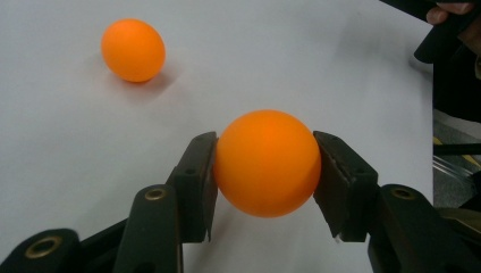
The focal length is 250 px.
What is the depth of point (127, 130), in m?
0.153
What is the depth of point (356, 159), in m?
0.070
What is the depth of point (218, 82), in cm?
19.7
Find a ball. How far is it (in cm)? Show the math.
Pixel: (133, 50)
Edges: (133, 18), (133, 82)
Apparent size = 82 - 18 = 64 px
True size ~ 4.0 cm
Depth = focal length * true size / apparent size = 250 * 4.0 / 64 = 15.6 cm
